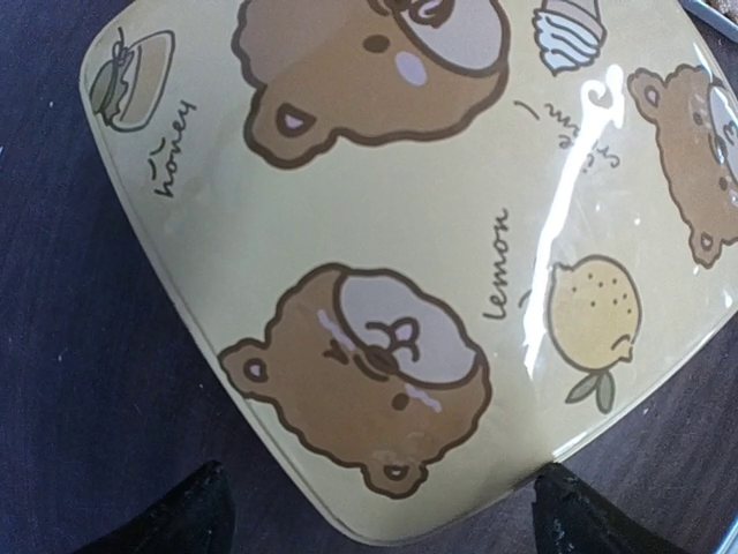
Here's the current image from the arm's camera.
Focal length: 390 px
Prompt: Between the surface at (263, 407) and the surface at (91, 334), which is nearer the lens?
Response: the surface at (263, 407)

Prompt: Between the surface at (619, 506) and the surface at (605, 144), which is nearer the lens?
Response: the surface at (605, 144)

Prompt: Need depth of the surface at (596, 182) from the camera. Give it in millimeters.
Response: 83 mm

